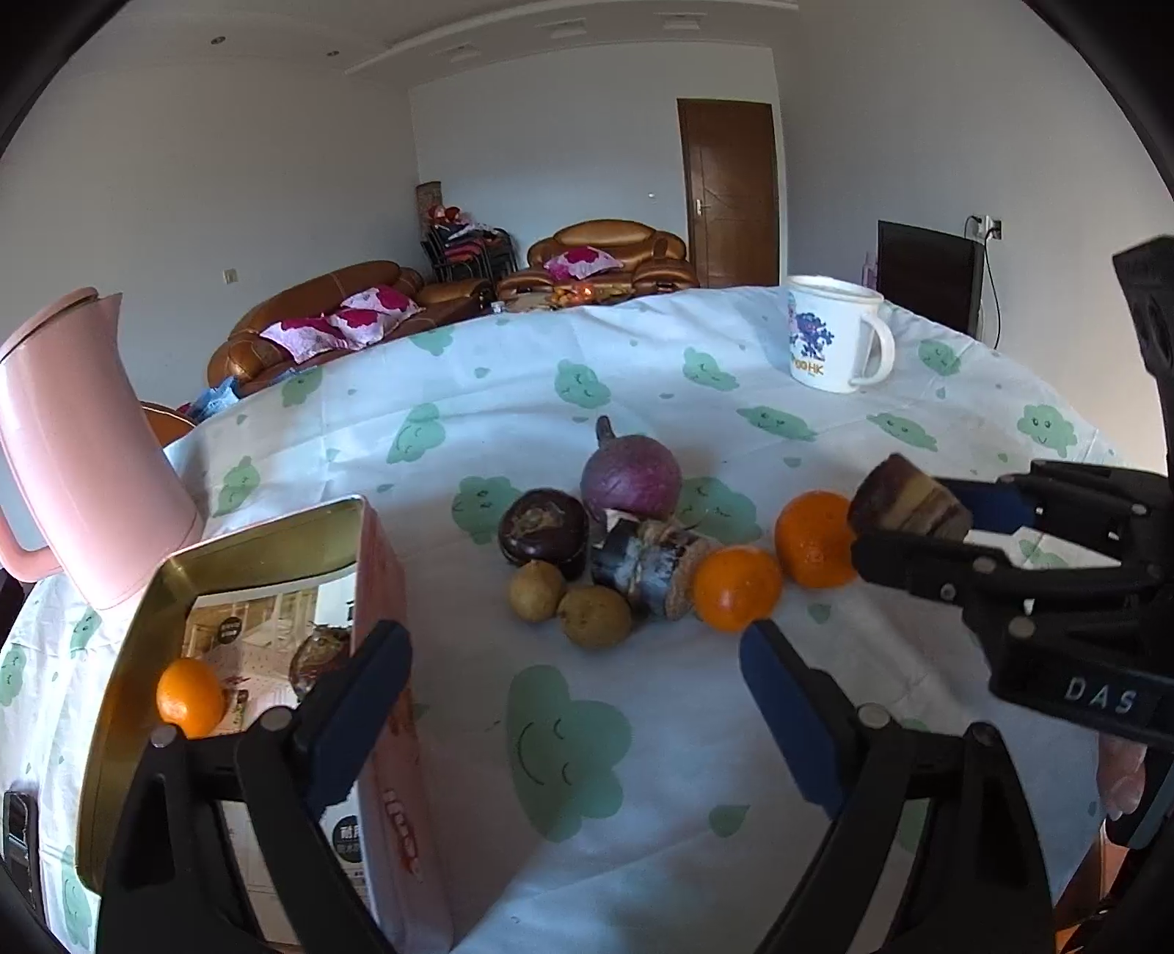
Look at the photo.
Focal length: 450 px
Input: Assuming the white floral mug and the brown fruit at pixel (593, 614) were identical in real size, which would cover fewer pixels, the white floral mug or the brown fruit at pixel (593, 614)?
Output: the white floral mug
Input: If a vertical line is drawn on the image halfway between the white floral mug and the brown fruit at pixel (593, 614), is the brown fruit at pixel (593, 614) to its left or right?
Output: left
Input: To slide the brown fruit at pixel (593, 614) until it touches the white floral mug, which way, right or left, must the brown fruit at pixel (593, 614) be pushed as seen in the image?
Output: right
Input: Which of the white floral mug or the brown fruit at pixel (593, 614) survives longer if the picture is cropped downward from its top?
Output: the brown fruit
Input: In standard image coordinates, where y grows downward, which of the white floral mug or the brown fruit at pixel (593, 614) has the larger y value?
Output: the brown fruit
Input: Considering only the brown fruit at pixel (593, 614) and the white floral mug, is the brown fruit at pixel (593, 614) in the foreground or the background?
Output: the foreground
